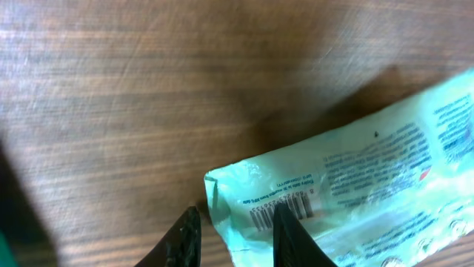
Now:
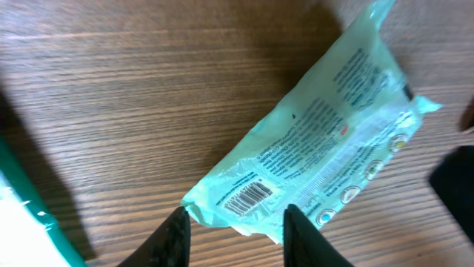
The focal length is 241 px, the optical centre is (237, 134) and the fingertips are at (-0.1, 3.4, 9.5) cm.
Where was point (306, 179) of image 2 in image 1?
[360, 217]
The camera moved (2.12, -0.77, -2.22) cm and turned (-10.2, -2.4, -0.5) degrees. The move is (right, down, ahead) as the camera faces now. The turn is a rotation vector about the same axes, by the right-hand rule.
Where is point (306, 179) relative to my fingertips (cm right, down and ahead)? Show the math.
In image 1: (360, 217)
Lens distortion: small
With the camera's turn undone = (360, 217) rotated by (10.2, 2.4, 0.5) degrees = (367, 174)
Disparity in x = 367 − 306 = 61 px
Pixels from centre = 367 − 237 = 130 px
Depth = (focal length × move right − pixels from centre × move ahead) / disparity = (241 × 2.12 − 130 × (-2.22)) / 61 = (510.92 − (-288.6)) / 61 = 799.52 / 61 = 13.1 cm
Right of the camera = (x − centre x) × depth / focal length = (306 − 237) × 13.1 / 241 = 3.8 cm
Down from the camera = (y − centre y) × depth / focal length = (179 − 134) × 13.1 / 241 = 2.4 cm
From the fingertips = (right, down, depth) − fingertips = (3.8, 2.4, 13.1) − (-0.1, 3.4, 9.5) = (3.9, -1.0, 3.6) cm
Between the fingers? no
